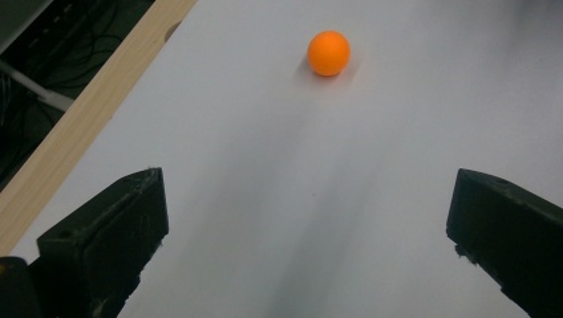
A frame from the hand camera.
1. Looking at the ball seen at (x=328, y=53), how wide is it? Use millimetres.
roughly 39 mm
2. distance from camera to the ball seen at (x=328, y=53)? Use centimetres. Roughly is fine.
roughly 26 cm
